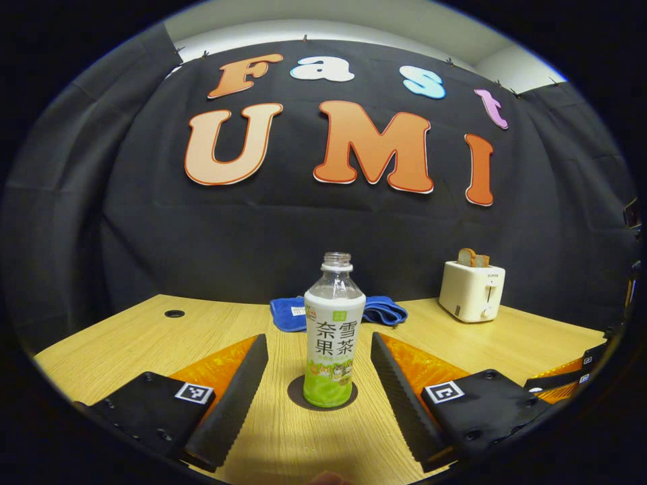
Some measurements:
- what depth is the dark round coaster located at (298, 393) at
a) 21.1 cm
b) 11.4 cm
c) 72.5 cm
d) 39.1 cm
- a) 21.1 cm
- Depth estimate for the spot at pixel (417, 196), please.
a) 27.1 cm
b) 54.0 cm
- b) 54.0 cm
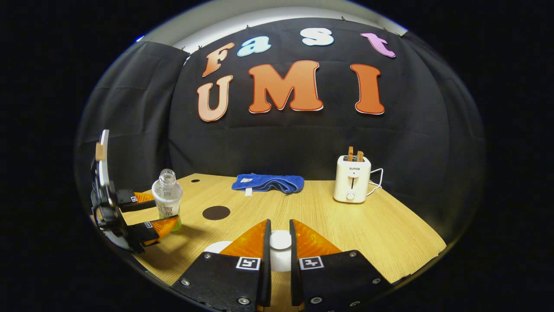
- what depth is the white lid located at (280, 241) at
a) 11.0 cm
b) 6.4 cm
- a) 11.0 cm
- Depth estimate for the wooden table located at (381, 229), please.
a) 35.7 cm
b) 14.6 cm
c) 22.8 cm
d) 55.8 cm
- c) 22.8 cm
